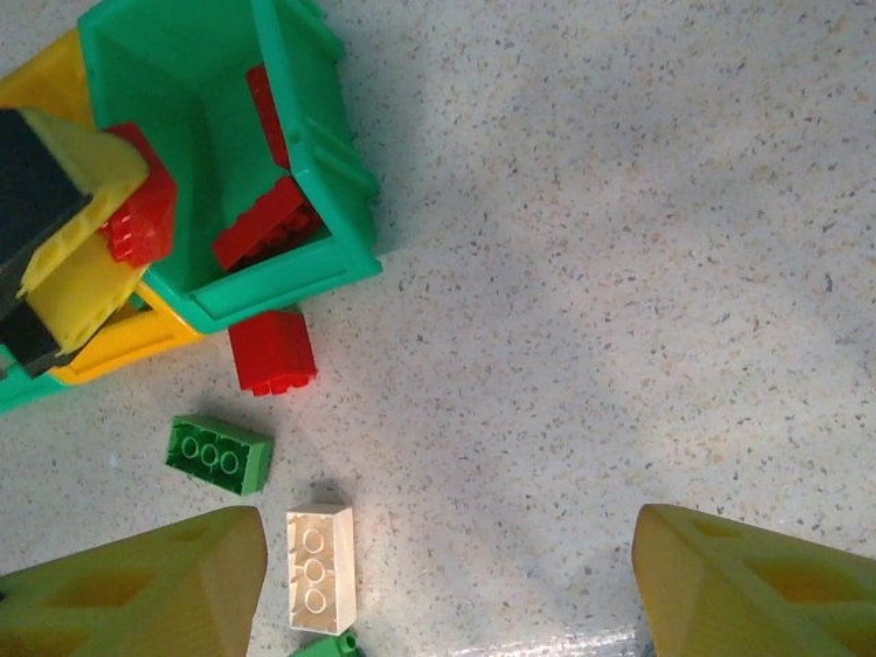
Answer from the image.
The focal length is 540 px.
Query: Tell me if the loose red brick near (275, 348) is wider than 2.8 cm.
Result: Yes.
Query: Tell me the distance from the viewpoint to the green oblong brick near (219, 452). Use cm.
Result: 31.9 cm.
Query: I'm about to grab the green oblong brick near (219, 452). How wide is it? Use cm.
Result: 3.8 cm.
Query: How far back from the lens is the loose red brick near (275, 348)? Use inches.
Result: 11.6 in.
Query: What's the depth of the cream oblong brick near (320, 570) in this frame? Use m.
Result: 0.290 m.
